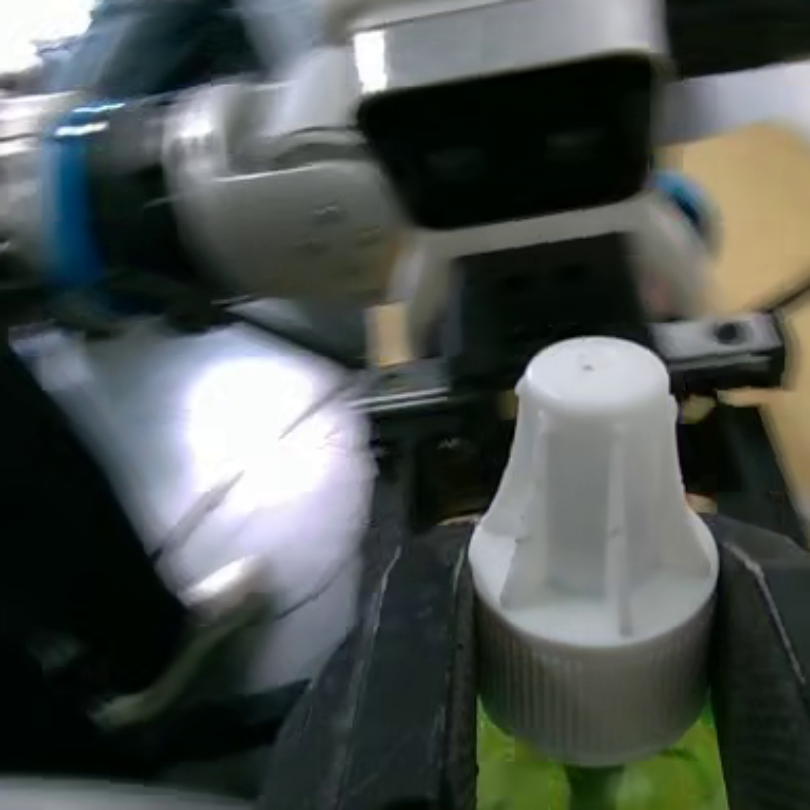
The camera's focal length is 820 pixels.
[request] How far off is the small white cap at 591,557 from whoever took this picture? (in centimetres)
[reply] That's 7.9 cm.
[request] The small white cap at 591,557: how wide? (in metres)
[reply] 0.025 m or so.
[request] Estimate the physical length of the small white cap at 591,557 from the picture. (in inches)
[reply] Somewhere around 1.7 in.
